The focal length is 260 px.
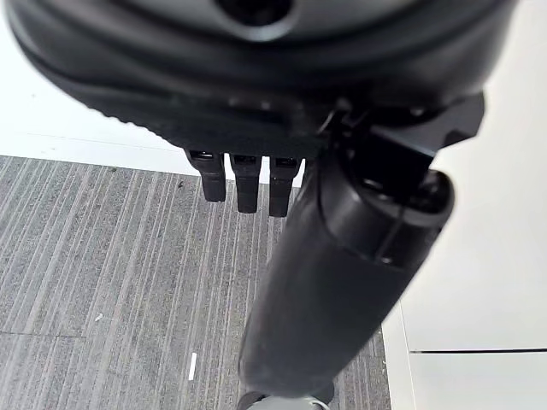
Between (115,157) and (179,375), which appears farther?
(115,157)

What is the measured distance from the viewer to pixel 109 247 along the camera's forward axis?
64.3cm

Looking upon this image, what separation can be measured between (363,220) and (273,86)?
0.101 feet

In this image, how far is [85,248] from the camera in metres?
0.630

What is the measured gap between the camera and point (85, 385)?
52.2cm

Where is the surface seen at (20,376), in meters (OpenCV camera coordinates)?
(-0.528, 0.325, 0.505)

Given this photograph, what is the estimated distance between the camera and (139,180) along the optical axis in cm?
73.5

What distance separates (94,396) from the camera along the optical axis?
51.7cm

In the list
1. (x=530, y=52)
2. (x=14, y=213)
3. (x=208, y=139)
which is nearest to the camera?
(x=208, y=139)

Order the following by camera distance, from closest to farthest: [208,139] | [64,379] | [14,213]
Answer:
[208,139] → [64,379] → [14,213]

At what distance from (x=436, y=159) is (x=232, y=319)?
21.84 inches

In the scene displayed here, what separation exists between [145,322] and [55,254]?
0.273 meters

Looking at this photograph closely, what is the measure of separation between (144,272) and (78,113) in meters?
0.387

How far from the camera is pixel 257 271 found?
0.676 metres

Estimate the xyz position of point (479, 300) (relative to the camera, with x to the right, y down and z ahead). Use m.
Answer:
(0.274, 0.120, 0.361)

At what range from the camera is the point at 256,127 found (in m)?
0.060

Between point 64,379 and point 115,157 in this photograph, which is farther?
point 115,157

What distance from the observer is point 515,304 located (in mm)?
307

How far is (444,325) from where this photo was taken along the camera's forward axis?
42.8 cm

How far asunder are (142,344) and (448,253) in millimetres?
639

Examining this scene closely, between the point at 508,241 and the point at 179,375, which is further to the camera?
the point at 179,375

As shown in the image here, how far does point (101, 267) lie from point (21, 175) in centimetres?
34.9

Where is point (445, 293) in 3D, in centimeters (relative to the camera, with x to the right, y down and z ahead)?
(27.0, 13.2, 43.3)
